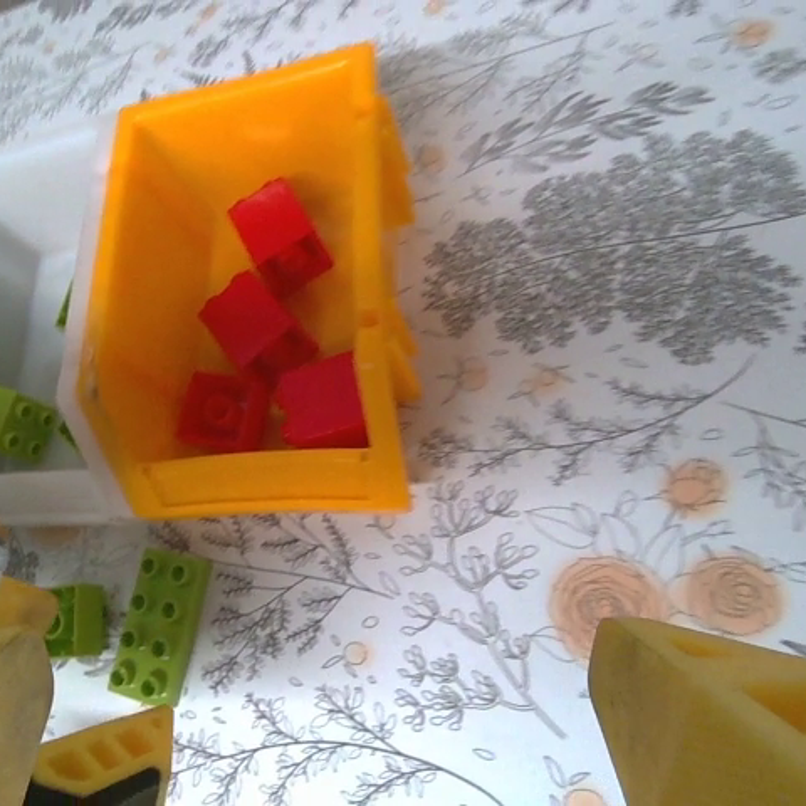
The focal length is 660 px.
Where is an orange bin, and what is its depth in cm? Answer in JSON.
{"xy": [309, 121], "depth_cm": 28.5}
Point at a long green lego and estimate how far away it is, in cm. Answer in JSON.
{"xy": [78, 630], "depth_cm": 28.5}
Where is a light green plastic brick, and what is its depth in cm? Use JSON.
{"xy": [160, 630], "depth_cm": 28.5}
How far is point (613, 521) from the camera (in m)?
0.245
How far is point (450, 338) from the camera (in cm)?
29.1
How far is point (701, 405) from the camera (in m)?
0.247
